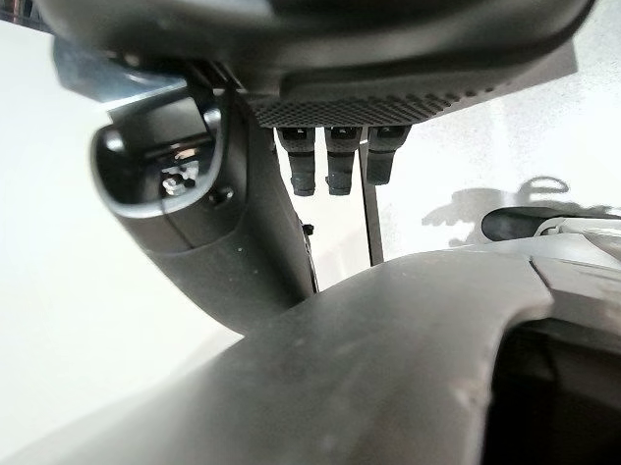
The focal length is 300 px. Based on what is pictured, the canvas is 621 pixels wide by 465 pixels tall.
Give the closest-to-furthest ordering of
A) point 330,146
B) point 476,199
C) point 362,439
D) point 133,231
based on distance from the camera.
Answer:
point 362,439 < point 133,231 < point 330,146 < point 476,199

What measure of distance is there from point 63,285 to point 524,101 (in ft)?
2.434

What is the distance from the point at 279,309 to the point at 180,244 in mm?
34

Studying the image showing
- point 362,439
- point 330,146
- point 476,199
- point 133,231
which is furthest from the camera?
point 476,199

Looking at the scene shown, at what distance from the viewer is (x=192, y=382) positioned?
6.8 cm

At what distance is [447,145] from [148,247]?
671 millimetres

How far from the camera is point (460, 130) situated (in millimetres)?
614

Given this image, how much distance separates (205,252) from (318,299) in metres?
0.035

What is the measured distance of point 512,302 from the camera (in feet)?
0.225

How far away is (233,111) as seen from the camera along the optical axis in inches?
2.22

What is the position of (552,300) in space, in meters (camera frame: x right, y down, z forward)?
(0.059, 0.017, 0.072)

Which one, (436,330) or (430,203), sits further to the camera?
(430,203)

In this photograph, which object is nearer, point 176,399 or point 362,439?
point 362,439

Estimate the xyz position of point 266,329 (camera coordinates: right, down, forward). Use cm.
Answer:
(-1.1, 2.5, 7.5)

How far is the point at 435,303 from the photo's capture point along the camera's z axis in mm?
71

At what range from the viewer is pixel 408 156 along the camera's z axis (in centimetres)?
66.8

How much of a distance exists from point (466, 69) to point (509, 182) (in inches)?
24.60

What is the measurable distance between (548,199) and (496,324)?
62.6 cm

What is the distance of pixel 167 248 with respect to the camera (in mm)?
63

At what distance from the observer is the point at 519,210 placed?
0.533 meters

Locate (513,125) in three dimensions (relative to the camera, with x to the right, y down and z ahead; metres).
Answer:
(0.381, -0.202, 0.568)

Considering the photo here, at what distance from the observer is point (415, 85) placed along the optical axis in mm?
65

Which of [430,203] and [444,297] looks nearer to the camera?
[444,297]
